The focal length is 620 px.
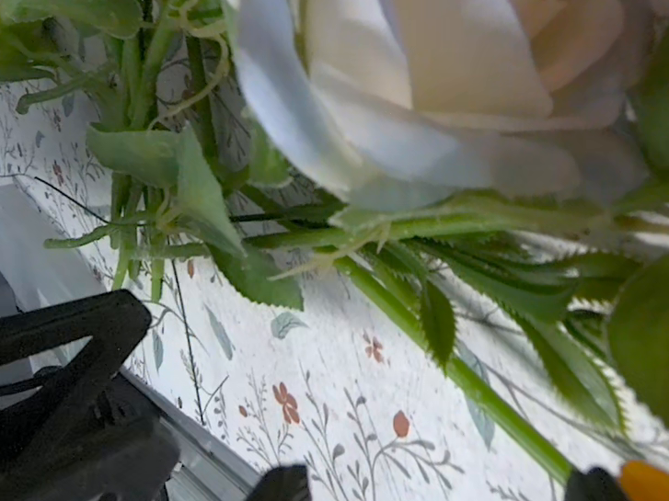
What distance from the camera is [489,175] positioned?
0.088 metres

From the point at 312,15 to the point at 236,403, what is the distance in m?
0.270

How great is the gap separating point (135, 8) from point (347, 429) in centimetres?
16.0

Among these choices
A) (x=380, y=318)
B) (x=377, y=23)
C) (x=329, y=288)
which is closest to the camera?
(x=377, y=23)

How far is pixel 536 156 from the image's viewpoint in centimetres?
9.1

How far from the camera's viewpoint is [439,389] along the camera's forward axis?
0.653 feet

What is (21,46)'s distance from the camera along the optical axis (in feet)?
1.251

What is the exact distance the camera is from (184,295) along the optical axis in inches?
13.82

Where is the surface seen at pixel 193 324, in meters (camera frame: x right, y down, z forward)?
(-0.070, 0.032, 0.350)

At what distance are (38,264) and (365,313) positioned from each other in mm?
358

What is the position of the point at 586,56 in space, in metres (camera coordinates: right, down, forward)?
(0.041, -0.029, 0.093)

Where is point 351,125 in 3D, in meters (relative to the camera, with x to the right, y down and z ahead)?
(0.003, -0.017, 0.086)

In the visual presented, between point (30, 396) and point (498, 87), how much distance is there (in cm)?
17.8

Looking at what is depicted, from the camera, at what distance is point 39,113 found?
1.580 ft

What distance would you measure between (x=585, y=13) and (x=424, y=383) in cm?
13.5

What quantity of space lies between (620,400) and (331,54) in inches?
3.88

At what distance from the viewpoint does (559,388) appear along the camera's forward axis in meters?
0.144

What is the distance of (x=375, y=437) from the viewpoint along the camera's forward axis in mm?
239

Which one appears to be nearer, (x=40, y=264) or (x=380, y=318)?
(x=380, y=318)

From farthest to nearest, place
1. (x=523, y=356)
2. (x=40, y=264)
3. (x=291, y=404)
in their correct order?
1. (x=40, y=264)
2. (x=291, y=404)
3. (x=523, y=356)

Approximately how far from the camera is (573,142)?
96mm

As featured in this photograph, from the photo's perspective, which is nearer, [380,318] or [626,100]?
[626,100]
